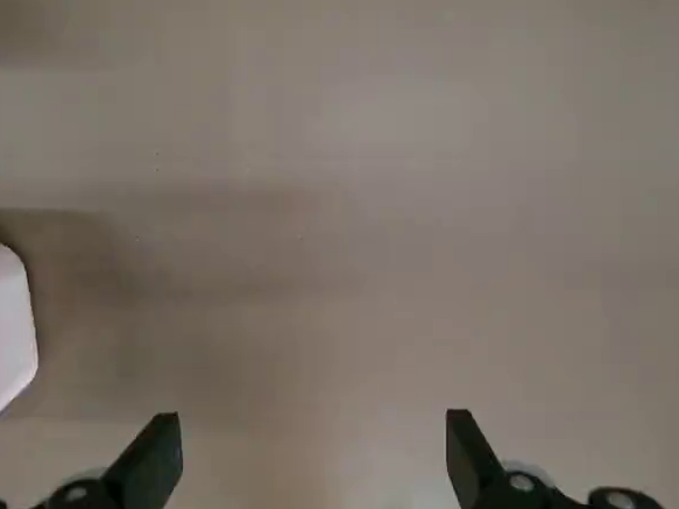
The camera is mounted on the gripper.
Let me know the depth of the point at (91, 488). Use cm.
The depth is 9.9cm.
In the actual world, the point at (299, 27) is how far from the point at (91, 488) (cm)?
About 19.2cm apart.
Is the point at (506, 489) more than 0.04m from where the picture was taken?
Yes
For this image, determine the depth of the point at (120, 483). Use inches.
The depth is 4.2in.
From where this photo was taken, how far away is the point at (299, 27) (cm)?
It's about 20.5cm away.
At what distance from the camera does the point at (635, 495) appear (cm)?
Its depth is about 9.0cm.
